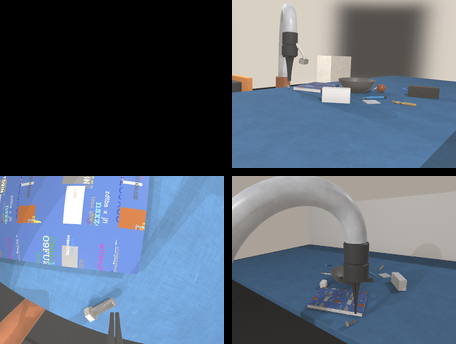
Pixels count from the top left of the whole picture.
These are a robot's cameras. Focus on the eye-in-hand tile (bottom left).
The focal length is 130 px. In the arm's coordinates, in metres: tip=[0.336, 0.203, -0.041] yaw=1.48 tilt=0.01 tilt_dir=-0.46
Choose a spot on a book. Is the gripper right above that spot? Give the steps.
Book: pixel (62, 220)
Going straight down, the gripper lands at: (114, 295)
Error right in the picture ≈ -0.043 m
Error up in the picture ≈ 0.078 m
Picture right, in the arm's axes = (cos(yaw), sin(yaw)) = (cos(1.48), sin(1.48)) = (0.091, 0.996)
Picture up, in the arm's axes = (-sin(yaw), cos(yaw)) = (-0.996, 0.091)
Move = error right * picture right + error up * picture up = -0.043 * (0.091, 0.996) + 0.078 * (-0.996, 0.091) = (-0.082, -0.036) m
Goal = tip + move = (0.336, 0.203) + (-0.082, -0.036) = (0.254, 0.167) m
Length of the move = sqrt((-0.082)^2 + (-0.036)^2) = 0.090 m
Lined up (within 0.02 m)? 0.090 >= 0.02, so no
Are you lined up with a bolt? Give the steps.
Bolt: pixel (99, 309)
Going straight down, the gripper lands at: (114, 295)
Error right in the picture ≈ -0.016 m
Error up in the picture ≈ -0.012 m
Picture right, in the arm's axes = (cos(yaw), sin(yaw)) = (cos(1.48), sin(1.48)) = (0.091, 0.996)
Picture up, in the arm's axes = (-sin(yaw), cos(yaw)) = (-0.996, 0.091)
Move = error right * picture right + error up * picture up = -0.016 * (0.091, 0.996) + (-0.012) * (-0.996, 0.091) = (0.010, -0.017) m
Goal = tip + move = (0.336, 0.203) + (0.010, -0.017) = (0.346, 0.186) m
Length of the move = sqrt(0.010^2 + (-0.017)^2) = 0.01972 m
Lined up (within 0.02 m)? 0.01972 < 0.02, so yes
